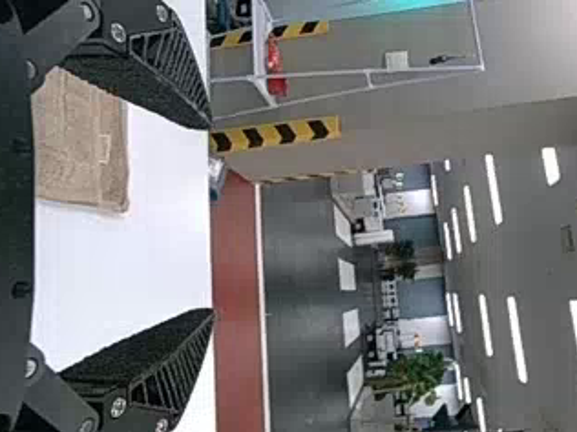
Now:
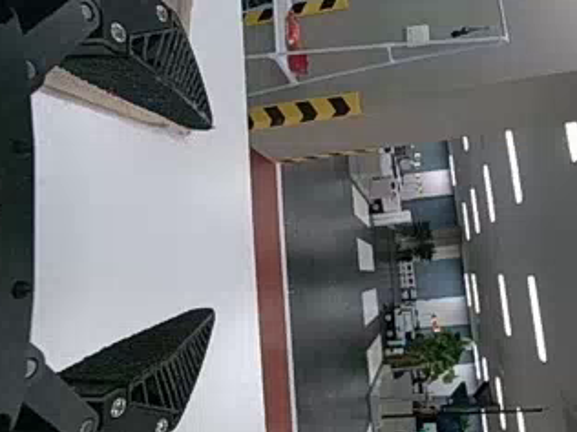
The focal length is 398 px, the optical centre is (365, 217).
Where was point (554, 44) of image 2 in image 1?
[528, 74]
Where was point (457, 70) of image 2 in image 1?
[434, 96]
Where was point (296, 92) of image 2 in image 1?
[275, 114]
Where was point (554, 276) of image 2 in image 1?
[533, 297]
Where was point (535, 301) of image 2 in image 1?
[516, 322]
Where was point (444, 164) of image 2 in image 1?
[426, 184]
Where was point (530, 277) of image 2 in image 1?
[510, 298]
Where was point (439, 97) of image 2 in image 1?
[417, 122]
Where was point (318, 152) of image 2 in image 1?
[297, 173]
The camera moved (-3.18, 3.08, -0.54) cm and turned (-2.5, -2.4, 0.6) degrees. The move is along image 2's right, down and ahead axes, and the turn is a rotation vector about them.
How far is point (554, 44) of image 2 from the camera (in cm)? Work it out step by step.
Match in image 1: (528, 74)
Lens distortion: small
With the camera's turn undone = (528, 74) rotated by (2.5, 2.4, -0.6) degrees = (549, 49)
Disparity in x = 549 - 554 = -5 px, too small to triangulate
Depth by eye: about 205.1 cm
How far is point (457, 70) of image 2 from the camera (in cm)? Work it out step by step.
Match in image 1: (434, 96)
Lens distortion: small
With the camera's turn undone = (434, 96) rotated by (2.5, 2.4, -0.6) degrees = (451, 75)
Disparity in x = 451 - 457 = -6 px, too small to triangulate
Depth by eye: about 211.0 cm
